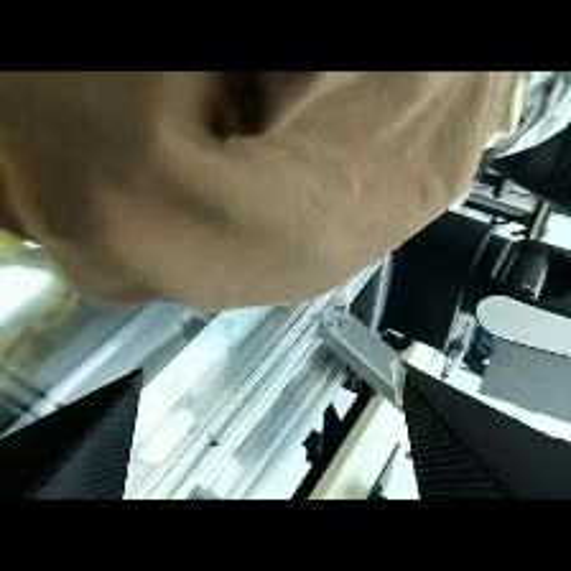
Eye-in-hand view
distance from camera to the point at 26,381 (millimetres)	254
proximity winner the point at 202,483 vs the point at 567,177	point at 202,483
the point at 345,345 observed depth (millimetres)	470
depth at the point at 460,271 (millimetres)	569
